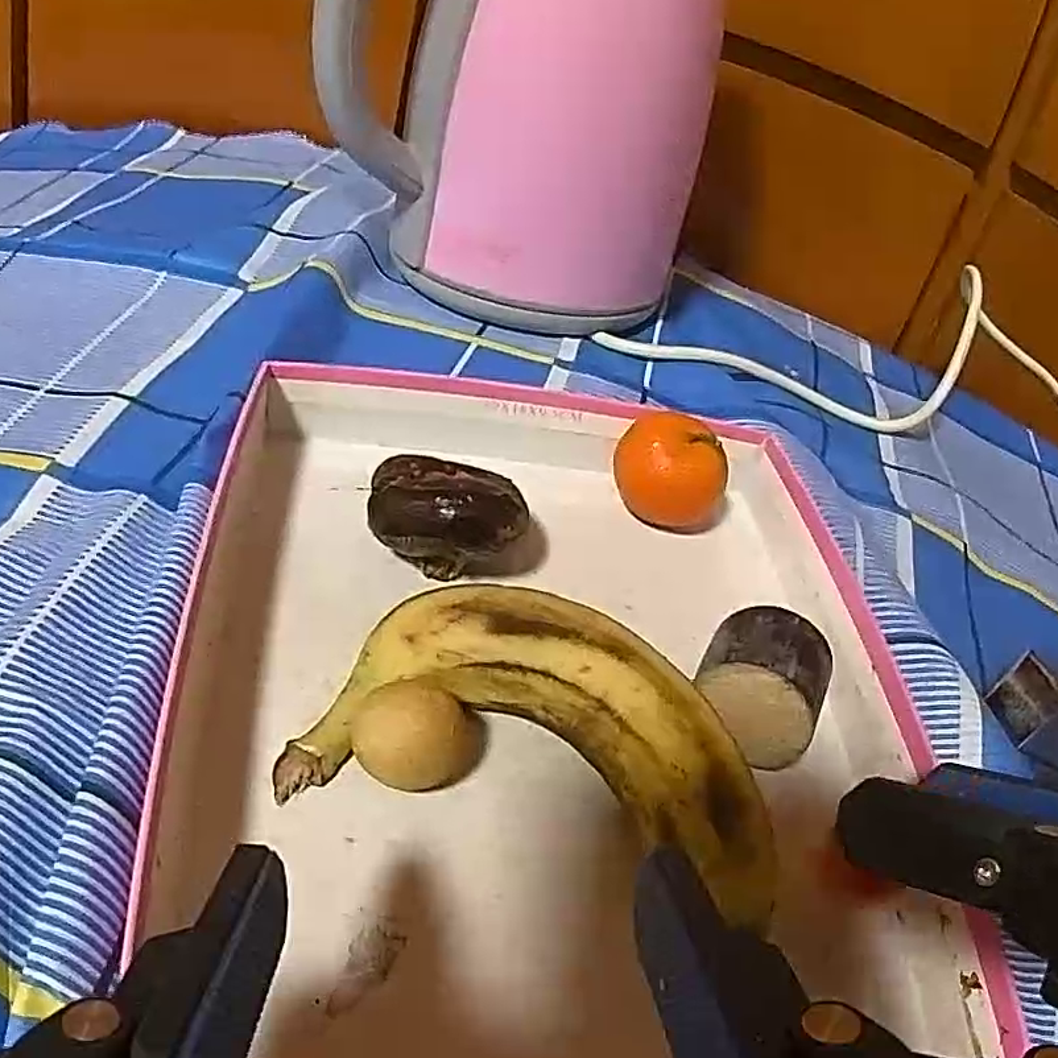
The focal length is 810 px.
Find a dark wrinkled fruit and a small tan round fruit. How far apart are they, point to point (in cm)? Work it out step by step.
Dark wrinkled fruit: at (447, 512), depth ≈ 21.4 cm
Small tan round fruit: at (418, 736), depth ≈ 17.6 cm
Difference in the image plane ≈ 5.6 cm
Depth difference = 21.4 − 17.6 = 3.8 cm
Distance = √(difference in the image plane² + depth difference²) = √(5.6² + 3.8²) = 6.8 cm
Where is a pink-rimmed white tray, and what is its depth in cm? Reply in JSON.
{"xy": [227, 549], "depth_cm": 20.9}
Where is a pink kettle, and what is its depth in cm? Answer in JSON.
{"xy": [544, 61], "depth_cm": 26.2}
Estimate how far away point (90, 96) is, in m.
0.514
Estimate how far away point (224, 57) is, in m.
0.475
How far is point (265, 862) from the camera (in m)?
0.109
